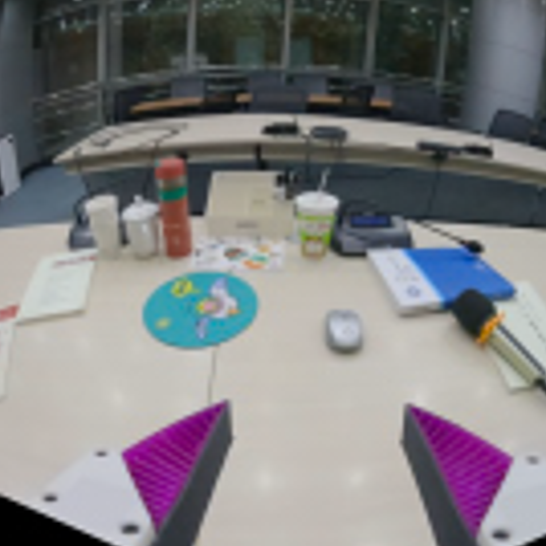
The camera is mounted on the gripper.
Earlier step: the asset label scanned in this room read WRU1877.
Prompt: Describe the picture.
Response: A gripper with purple-faced fingers is over a pale table in a meeting room, with a computer mouse, a round teal mat, a red bottle, cups, booklets and a microphone on it.

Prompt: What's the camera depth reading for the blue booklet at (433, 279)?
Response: 690 millimetres

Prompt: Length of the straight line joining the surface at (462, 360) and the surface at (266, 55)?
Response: 5242 millimetres

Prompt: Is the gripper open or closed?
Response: The gripper is open.

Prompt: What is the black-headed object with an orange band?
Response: a handheld microphone

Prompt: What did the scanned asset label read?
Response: The scanned asset label read WRU1877.

